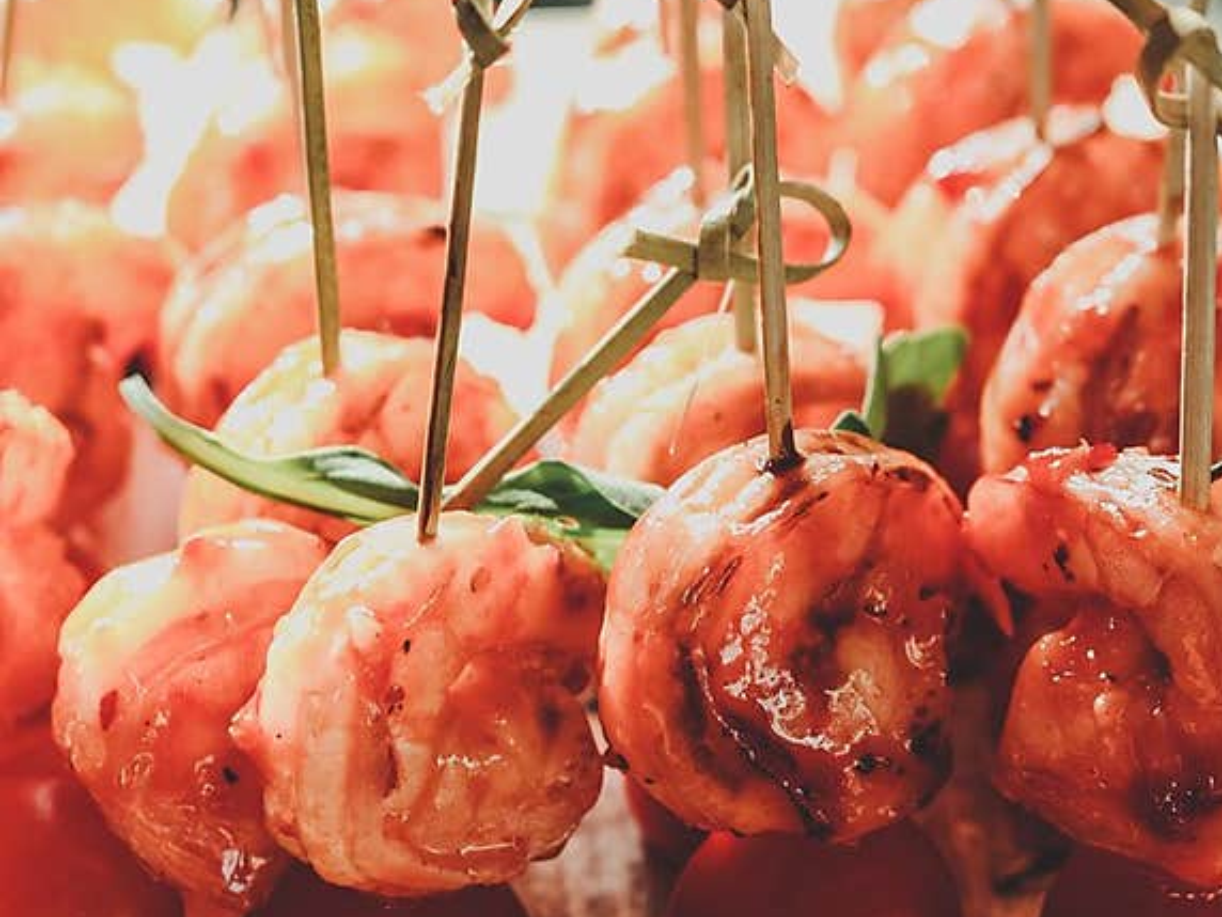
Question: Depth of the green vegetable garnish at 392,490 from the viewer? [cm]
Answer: 41.5 centimeters

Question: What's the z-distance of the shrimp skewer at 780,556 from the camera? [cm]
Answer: 39.4 centimeters

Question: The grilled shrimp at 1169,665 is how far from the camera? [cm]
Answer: 39.5 centimeters

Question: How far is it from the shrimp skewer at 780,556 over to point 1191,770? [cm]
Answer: 4.1 centimeters

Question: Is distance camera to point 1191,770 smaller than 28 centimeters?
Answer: no

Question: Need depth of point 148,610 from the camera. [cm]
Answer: 41.2 centimeters

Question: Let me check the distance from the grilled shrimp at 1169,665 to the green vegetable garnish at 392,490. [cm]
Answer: 7.6 centimeters

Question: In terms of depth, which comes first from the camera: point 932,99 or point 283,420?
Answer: point 283,420

